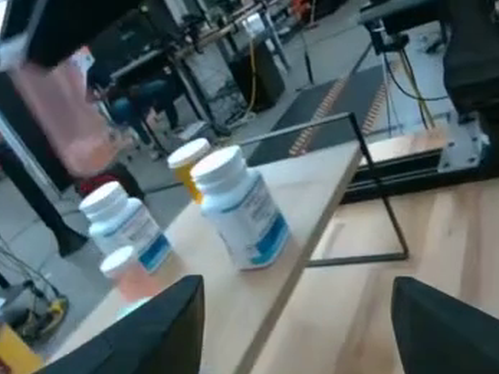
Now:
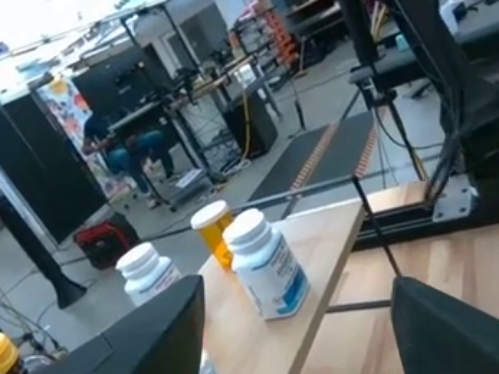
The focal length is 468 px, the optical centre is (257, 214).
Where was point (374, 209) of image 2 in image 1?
[375, 158]
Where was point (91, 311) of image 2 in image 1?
[92, 261]
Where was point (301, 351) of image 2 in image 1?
[274, 305]
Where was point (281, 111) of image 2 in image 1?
[289, 64]
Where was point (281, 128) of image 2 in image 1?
[288, 82]
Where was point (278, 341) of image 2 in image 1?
[250, 294]
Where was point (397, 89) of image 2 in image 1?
[409, 35]
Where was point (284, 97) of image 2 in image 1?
[293, 49]
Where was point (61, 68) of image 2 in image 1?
hidden
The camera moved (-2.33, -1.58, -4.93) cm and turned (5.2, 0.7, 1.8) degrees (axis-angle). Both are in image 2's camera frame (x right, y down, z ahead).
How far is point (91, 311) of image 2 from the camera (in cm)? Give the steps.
Same point in image 1: (92, 261)
Lens distortion: small
With the camera's turn undone = (92, 261) rotated by (-5.2, -0.7, -1.8) degrees = (85, 310)
Parallax in x = 85 - 91 = -6 px, too small to triangulate
Depth by eye ≈ 340.8 cm
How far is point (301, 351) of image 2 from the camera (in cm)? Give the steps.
Same point in image 1: (274, 305)
Lens distortion: small
With the camera's turn undone = (274, 305) rotated by (-5.2, -0.7, -1.8) degrees = (272, 349)
Parallax in x = 272 - 301 = -29 px
Pixels from centre = 272 - 257 = 15 px
Depth = (focal length * move right - pixels from centre * move ahead) / parallax = (468 * (-2.33) - 15 * (-4.93)) / (-29) = (-1090.44 - (-73.95)) / (-29) = -1016.49 / (-29) = 35.1 cm
